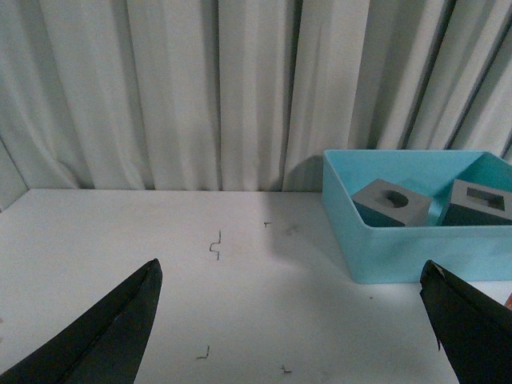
How far am I from the box near column 384, row 256, measured at the fingertips?
A: 74 centimeters
B: 16 centimeters
C: 34 centimeters
Answer: C: 34 centimeters
